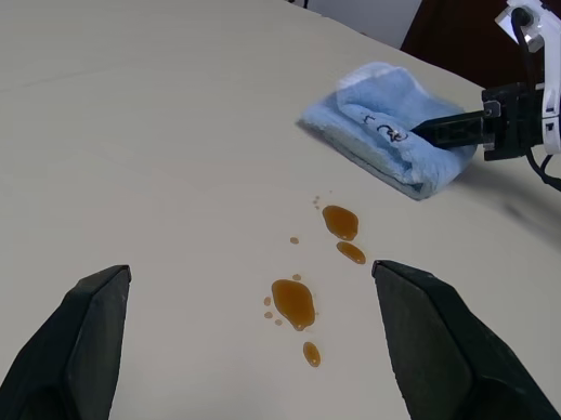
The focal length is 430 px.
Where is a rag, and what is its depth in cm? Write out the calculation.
Position in the image: (366, 119)
Edges: (338, 87), (460, 172)
Size in the image = √((460 − 338)² + (172 − 87)²) = 149 px
Actual size ≈ 14.9 cm
Distance from the camera = focal length × actual size / size in the image = 430 × 14.9 / 149 = 43.0 cm
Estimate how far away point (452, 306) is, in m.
0.094
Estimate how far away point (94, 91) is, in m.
0.433
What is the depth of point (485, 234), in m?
0.395
